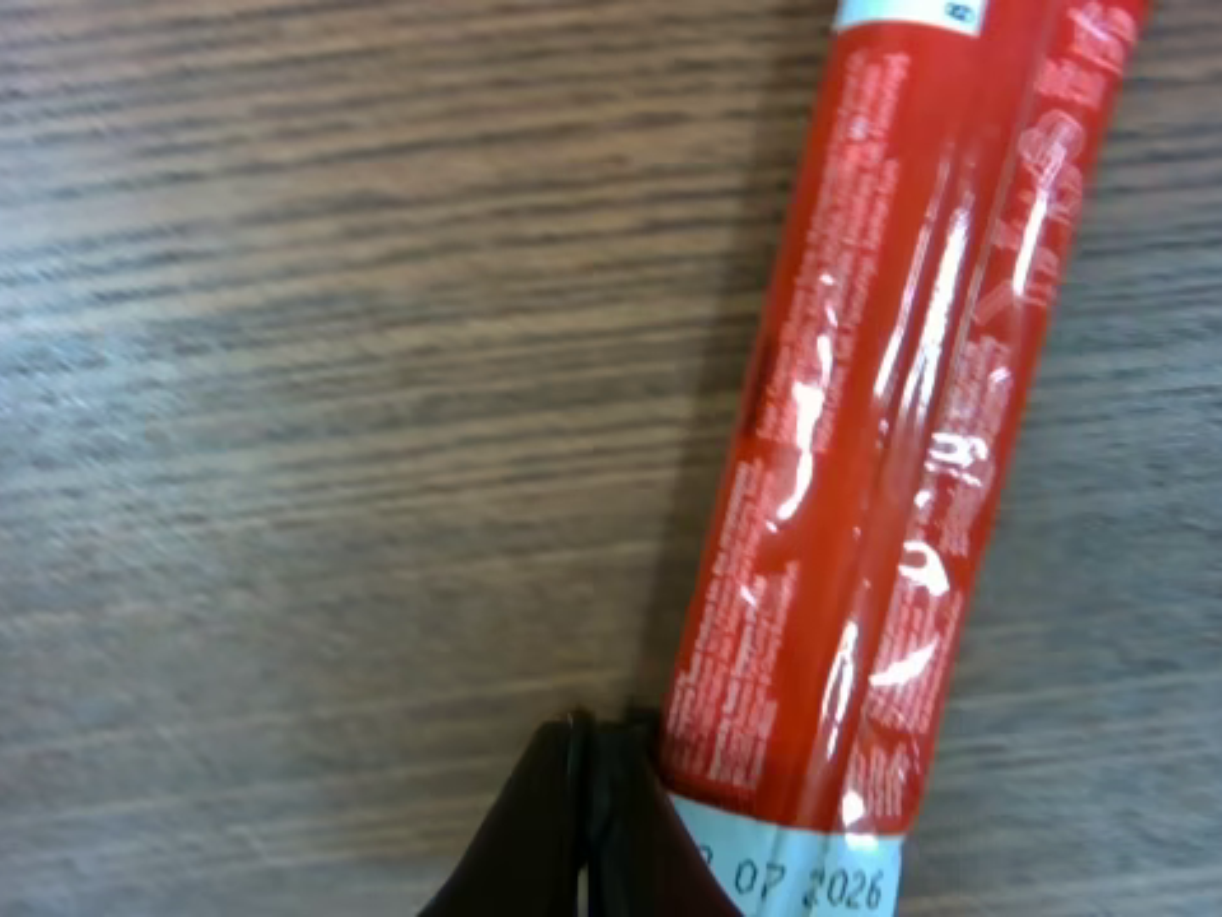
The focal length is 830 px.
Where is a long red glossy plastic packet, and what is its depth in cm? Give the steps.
Pixel: (963, 113)
Endpoints: (746, 400), (1001, 472)
Size in pixels = √((1001 − 746)² + (472 − 400)²) = 265 px
Physical size ≈ 2.7 cm
Distance from the camera = focal length × physical size / size in pixels = 830 × 2.7 / 265 = 8.5 cm
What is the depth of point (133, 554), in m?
0.094
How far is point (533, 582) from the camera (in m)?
0.096
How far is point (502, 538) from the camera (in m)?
0.095
